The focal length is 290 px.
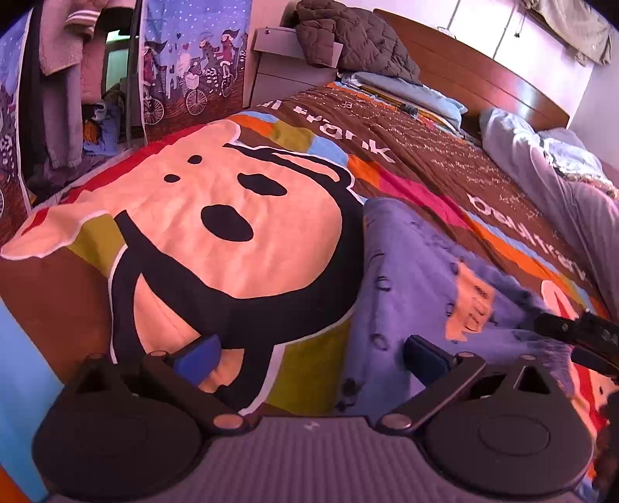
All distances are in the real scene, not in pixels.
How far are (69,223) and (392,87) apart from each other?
1462mm

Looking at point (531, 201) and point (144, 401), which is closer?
point (144, 401)

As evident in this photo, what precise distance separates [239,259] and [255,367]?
75 millimetres

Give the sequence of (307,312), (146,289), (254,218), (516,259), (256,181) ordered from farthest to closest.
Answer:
1. (516,259)
2. (256,181)
3. (254,218)
4. (307,312)
5. (146,289)

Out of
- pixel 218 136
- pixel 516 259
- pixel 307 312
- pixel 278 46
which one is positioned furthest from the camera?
pixel 278 46

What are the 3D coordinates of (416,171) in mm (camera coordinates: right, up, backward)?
(193, 180, -485)

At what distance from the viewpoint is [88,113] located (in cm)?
57.8

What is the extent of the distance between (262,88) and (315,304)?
5.022ft

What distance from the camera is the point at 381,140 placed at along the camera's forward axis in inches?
21.19

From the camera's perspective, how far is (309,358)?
0.507 feet

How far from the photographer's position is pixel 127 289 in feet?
0.45

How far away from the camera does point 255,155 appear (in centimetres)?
30.2

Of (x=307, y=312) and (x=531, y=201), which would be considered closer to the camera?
(x=307, y=312)

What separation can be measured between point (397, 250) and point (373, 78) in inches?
53.71

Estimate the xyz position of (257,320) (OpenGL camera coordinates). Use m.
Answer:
(-0.031, -0.030, -0.162)

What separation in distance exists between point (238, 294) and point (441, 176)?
511 millimetres

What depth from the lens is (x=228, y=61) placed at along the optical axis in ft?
2.64

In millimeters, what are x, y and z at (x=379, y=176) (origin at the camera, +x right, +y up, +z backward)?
(104, 142, -419)

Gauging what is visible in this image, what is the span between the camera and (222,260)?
0.589 feet

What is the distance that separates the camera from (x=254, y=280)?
0.585 ft

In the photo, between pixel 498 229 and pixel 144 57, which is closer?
pixel 498 229

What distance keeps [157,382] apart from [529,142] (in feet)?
4.44

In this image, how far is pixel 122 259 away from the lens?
0.474 feet
